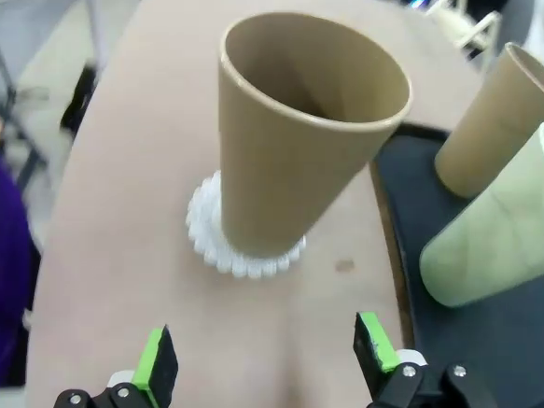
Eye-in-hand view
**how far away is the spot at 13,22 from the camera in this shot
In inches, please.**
Roughly 63.8 inches.

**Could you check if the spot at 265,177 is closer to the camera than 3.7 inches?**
No.

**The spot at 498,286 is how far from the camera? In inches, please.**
Its depth is about 7.7 inches.

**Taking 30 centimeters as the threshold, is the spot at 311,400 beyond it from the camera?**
No.

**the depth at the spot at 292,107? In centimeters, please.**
19.6 centimeters, roughly.

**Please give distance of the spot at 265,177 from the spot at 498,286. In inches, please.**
They're about 7.2 inches apart.

